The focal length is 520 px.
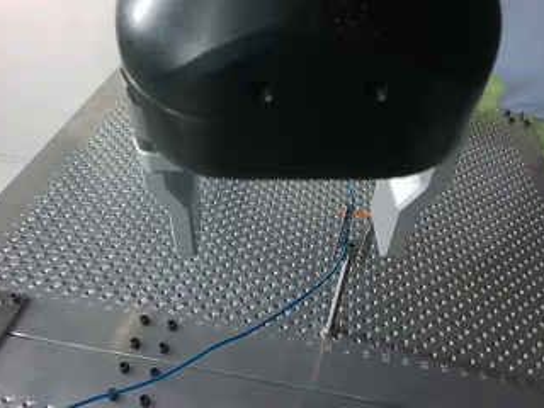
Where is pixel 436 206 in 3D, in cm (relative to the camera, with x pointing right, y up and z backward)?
(24.1, -0.4, -77.3)

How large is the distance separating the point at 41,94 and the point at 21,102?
94 millimetres

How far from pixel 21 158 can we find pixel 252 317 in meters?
1.651

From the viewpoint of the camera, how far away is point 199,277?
603 mm

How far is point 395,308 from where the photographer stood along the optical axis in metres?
0.600

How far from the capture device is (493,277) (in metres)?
0.660

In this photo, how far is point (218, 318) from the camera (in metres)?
0.558

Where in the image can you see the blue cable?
(259, 325)

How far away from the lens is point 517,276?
66.8cm

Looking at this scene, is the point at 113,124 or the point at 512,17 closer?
the point at 113,124

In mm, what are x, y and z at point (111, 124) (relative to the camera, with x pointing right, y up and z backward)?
(-270, 133, -862)

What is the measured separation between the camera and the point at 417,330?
0.576m

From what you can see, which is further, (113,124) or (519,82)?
(519,82)

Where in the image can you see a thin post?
(339, 283)

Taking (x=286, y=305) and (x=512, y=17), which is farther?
(x=512, y=17)

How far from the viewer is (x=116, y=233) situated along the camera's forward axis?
64.9 cm

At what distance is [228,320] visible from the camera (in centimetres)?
55.7

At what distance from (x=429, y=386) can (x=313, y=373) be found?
116 millimetres

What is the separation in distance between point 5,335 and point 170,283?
0.177 meters
